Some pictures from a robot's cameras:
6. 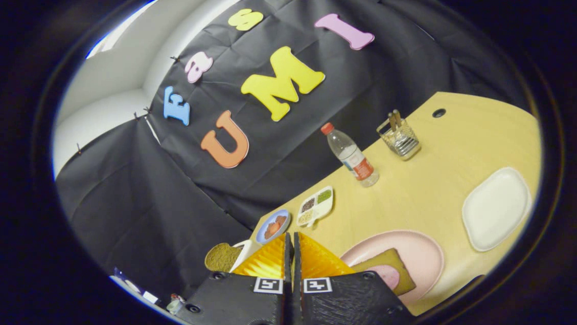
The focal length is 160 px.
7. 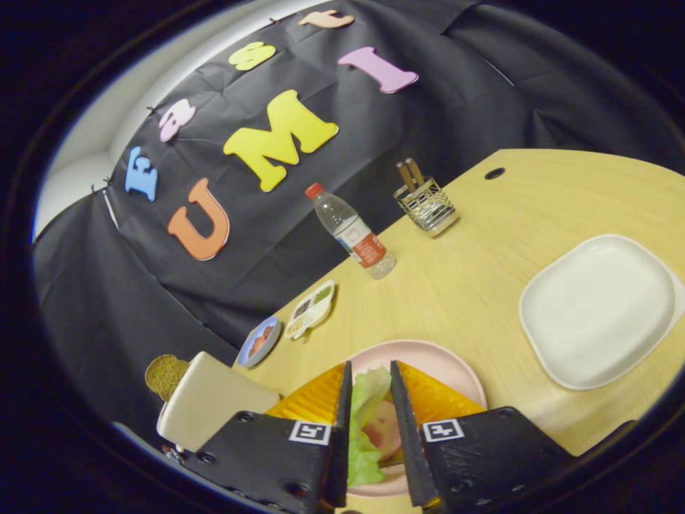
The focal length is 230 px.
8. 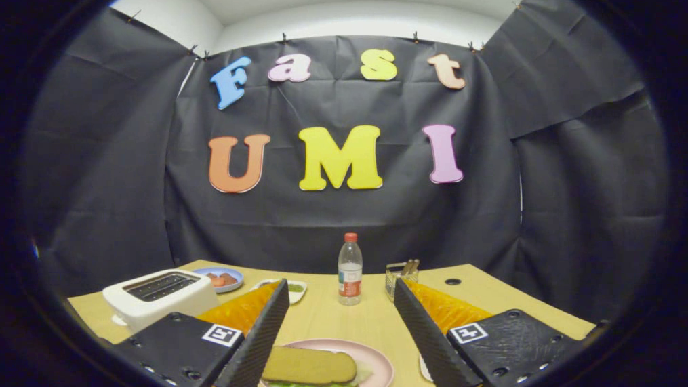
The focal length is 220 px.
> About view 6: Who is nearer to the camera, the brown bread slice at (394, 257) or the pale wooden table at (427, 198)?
The brown bread slice.
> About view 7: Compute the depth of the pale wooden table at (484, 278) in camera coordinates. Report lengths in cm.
Around 23.7 cm.
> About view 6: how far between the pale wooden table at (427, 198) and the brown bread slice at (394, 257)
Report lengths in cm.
Around 15.5 cm.
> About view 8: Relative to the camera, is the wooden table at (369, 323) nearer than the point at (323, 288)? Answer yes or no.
Yes.
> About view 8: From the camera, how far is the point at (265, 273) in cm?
Around 75.2 cm.
